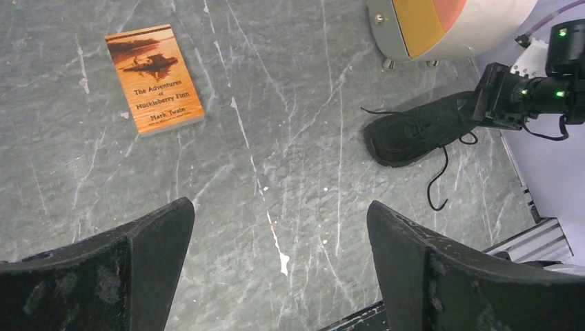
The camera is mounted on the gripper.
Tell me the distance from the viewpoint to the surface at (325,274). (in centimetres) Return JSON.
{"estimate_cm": 52.3}
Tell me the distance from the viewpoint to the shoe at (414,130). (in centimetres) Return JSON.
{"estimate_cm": 56.4}
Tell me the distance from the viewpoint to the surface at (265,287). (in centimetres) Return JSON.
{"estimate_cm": 49.0}
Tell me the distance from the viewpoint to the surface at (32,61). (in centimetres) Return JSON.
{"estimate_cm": 46.1}
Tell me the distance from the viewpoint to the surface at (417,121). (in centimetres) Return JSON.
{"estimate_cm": 56.0}
